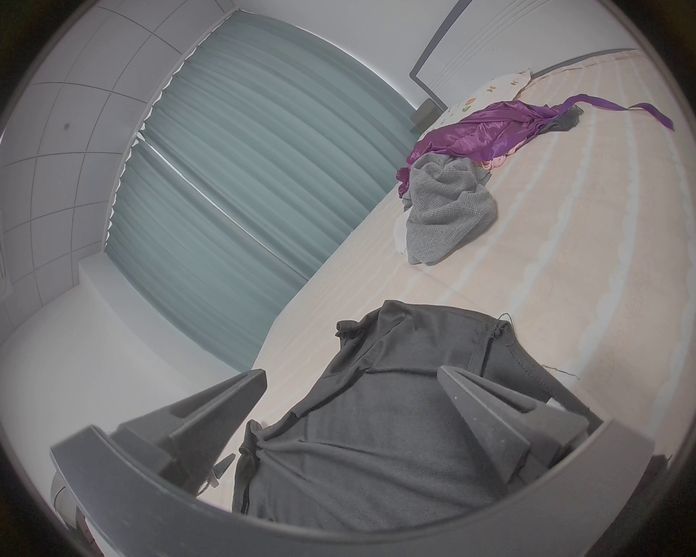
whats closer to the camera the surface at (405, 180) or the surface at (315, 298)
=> the surface at (405, 180)
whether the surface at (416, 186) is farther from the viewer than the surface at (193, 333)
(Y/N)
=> N
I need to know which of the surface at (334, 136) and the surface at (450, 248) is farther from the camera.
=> the surface at (334, 136)
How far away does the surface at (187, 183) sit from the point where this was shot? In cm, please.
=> approximately 124.4 cm
